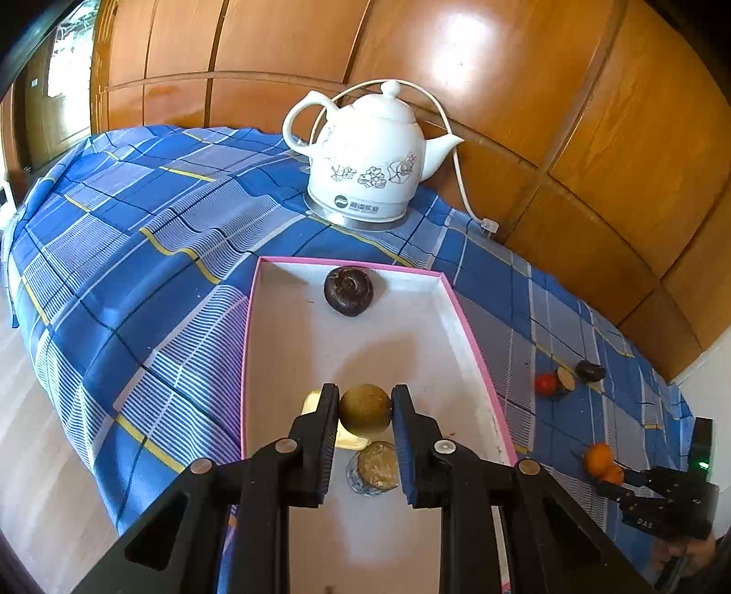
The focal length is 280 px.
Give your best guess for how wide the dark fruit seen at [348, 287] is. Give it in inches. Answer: 1.7
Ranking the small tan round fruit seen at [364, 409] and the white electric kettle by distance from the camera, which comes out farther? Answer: white electric kettle
